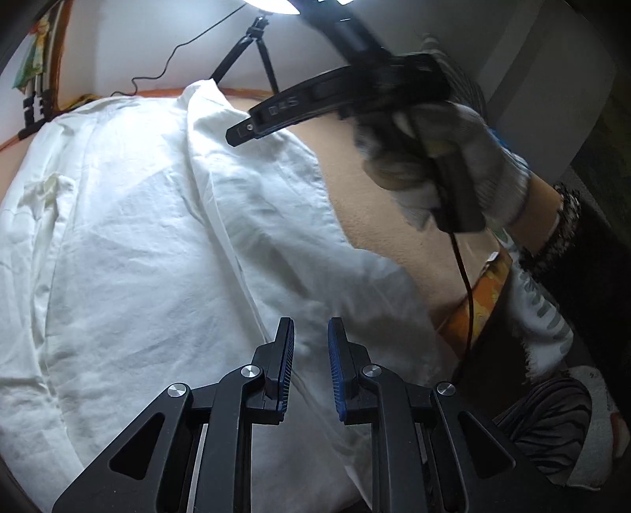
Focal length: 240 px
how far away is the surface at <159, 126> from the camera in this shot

Depth: 229 mm.

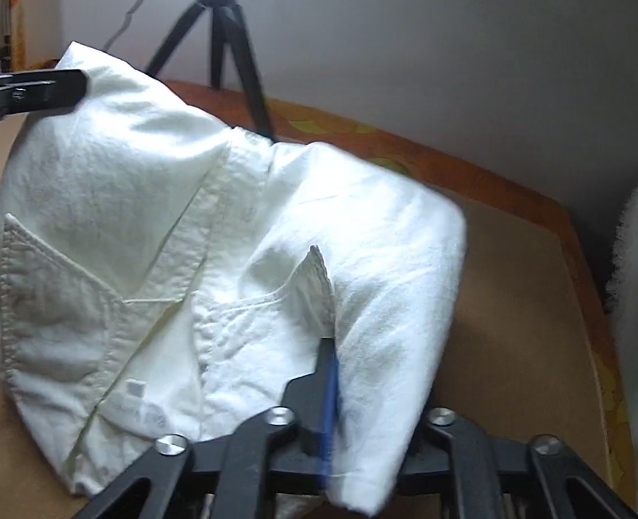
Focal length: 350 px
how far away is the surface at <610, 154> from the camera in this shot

Depth: 329 mm.

